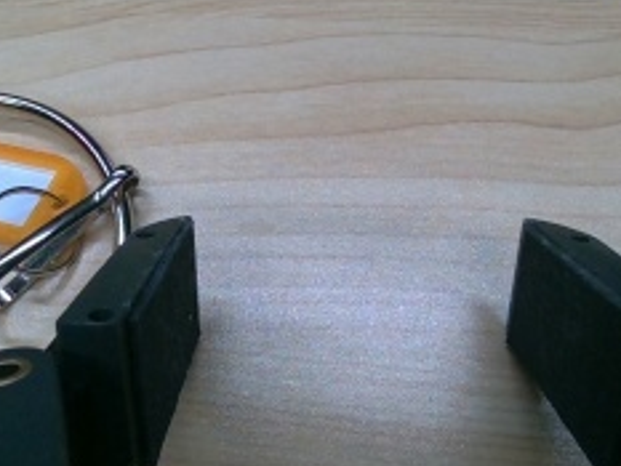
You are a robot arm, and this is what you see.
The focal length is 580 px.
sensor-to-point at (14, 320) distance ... 0.109 m
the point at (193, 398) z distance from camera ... 0.103 m
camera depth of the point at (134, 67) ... 0.141 m
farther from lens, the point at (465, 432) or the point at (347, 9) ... the point at (347, 9)
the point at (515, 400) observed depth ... 0.104 m
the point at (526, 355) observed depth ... 0.101 m
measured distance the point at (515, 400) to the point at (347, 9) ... 0.105 m
